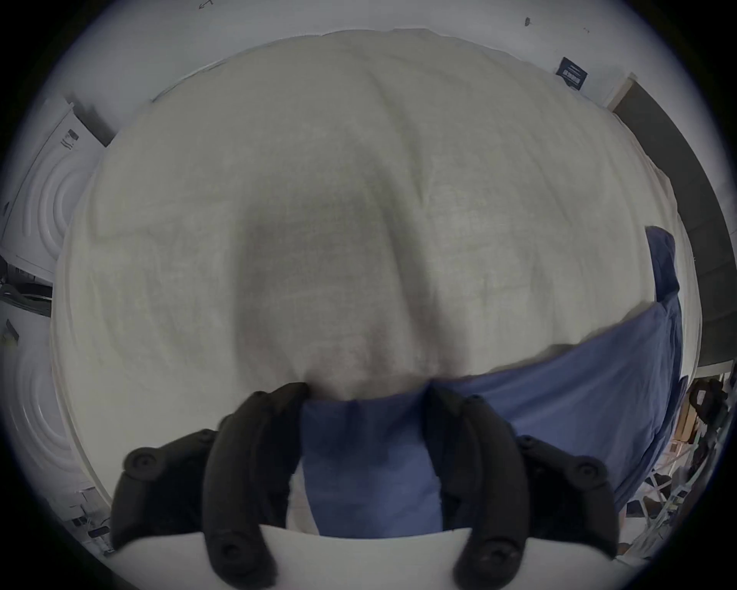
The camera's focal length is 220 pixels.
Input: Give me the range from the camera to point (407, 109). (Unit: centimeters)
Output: Its depth is about 13.3 cm.
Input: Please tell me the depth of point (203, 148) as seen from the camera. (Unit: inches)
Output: Its depth is about 5.5 in.
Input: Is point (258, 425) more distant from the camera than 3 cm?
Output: Yep.
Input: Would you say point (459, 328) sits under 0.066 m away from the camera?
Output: Nope.
